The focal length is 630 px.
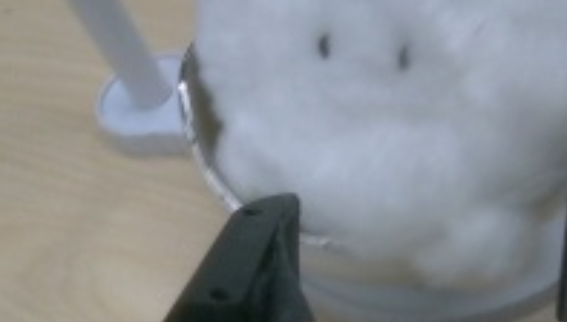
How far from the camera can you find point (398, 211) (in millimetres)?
152

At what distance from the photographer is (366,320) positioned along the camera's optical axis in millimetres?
226

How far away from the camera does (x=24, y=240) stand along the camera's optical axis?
30.6 centimetres

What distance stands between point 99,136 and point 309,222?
188 mm

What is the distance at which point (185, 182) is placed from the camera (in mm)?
302

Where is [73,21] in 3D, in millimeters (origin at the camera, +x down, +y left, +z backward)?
(-84, 125, -407)

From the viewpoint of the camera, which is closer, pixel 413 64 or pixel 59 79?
pixel 413 64

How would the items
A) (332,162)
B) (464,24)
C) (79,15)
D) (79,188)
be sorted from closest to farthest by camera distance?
(464,24)
(332,162)
(79,15)
(79,188)

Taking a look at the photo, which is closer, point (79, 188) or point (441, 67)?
point (441, 67)

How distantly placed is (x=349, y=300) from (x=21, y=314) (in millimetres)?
146

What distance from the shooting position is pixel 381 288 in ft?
0.737

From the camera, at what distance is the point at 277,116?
0.620 ft

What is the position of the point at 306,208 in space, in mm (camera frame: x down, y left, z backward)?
(14, -7, -180)

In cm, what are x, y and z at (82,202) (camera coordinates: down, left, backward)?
(2.0, 9.4, -31.1)

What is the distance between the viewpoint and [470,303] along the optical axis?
212 mm

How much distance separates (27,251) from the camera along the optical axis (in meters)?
0.302

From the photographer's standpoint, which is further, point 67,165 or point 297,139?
point 67,165

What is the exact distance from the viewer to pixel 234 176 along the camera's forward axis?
199 millimetres

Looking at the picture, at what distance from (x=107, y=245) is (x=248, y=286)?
229 mm

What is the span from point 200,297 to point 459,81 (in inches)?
3.70

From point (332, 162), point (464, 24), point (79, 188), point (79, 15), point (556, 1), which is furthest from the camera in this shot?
point (79, 188)

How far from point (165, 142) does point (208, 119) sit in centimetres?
11.0
